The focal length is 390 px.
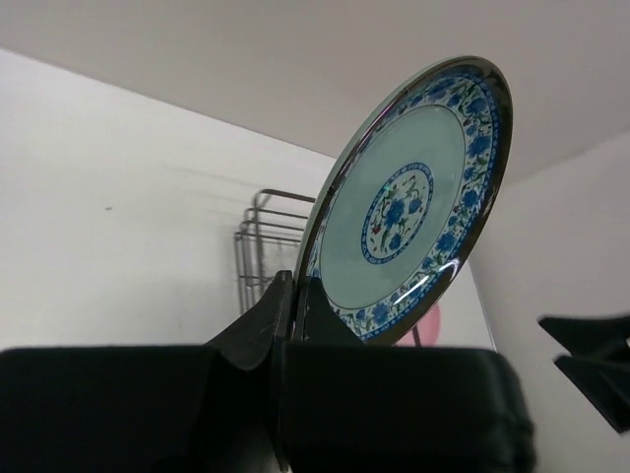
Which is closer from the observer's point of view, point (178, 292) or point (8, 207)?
point (8, 207)

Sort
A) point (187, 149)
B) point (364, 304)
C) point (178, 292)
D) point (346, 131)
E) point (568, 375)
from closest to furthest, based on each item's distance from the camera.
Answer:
point (364, 304)
point (568, 375)
point (178, 292)
point (187, 149)
point (346, 131)

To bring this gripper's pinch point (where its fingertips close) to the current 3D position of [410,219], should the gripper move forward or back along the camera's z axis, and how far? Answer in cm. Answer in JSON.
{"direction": "forward", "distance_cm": 4.3}

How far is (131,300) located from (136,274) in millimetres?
30

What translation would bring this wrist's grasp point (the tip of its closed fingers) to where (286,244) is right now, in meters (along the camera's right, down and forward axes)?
(-0.037, -0.009, 0.451)

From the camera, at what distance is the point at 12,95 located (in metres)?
0.42

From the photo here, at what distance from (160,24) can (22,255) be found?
11.40 inches

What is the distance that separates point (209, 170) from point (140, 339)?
0.25 meters

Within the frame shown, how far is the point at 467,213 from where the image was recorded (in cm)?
21.3

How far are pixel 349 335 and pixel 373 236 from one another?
9.8cm

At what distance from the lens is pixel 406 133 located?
162 millimetres

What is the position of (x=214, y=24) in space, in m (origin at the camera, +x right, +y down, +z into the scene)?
(-0.116, -0.249, 0.442)

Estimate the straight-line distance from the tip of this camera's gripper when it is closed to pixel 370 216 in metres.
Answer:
0.05

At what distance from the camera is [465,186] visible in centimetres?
20.5

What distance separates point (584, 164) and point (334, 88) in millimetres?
649

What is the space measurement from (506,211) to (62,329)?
968 mm

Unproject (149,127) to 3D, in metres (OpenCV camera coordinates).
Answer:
(-0.225, -0.152, 0.520)

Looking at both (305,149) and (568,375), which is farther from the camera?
(305,149)

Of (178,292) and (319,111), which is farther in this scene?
(319,111)

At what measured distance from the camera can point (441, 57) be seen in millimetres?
538

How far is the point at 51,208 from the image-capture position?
409 mm

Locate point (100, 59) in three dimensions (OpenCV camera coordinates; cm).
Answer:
(-26.1, -22.0, 46.6)

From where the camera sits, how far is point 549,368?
86.0 cm

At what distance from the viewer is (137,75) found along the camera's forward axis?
0.50 meters

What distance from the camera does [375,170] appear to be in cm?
16.1

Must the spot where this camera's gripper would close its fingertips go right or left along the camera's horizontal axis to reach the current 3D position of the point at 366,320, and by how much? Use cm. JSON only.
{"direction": "right", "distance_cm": 3.3}

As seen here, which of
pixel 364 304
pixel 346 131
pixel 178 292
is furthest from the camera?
pixel 346 131
